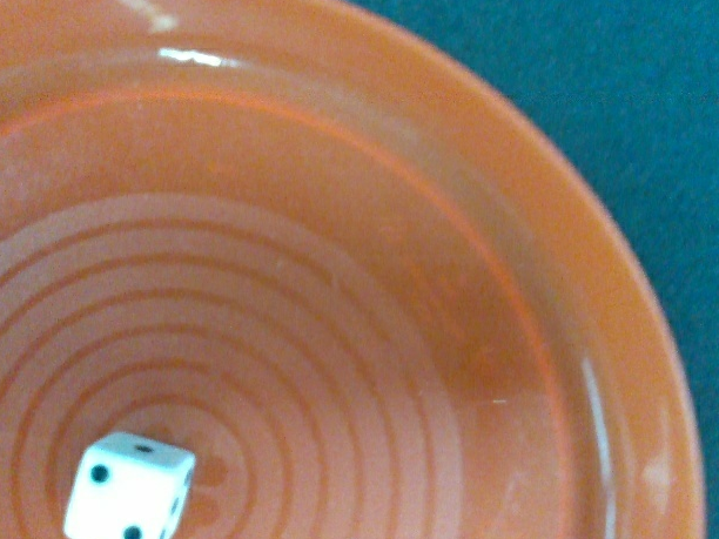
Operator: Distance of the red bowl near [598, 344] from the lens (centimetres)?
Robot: Looks like 12.6 centimetres.
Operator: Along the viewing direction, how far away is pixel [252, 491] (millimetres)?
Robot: Looks like 138 millimetres.
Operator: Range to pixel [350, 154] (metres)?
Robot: The camera is 0.138 metres from pixel [350, 154].
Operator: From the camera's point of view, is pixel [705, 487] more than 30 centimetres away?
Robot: No
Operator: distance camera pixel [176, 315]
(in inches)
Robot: 5.5 inches or so.
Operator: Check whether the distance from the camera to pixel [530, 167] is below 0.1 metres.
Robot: No
